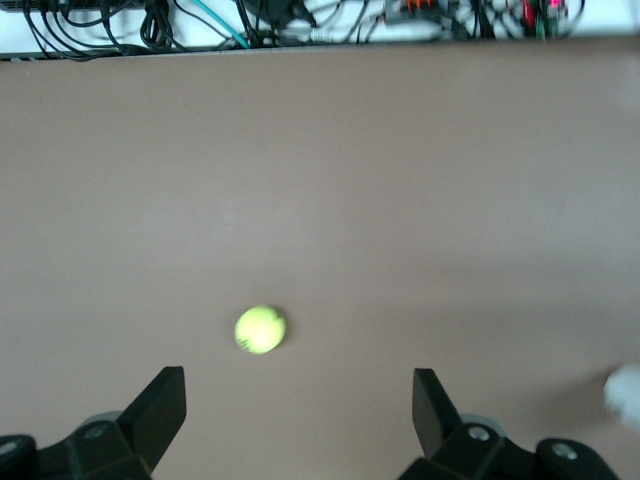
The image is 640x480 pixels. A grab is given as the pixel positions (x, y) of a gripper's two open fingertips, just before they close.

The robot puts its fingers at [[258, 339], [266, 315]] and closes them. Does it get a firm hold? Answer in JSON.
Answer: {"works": false, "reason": "too_narrow"}

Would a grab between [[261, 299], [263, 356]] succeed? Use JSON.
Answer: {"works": true}

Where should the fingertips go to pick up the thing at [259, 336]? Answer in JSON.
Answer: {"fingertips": [[242, 307], [283, 348]]}

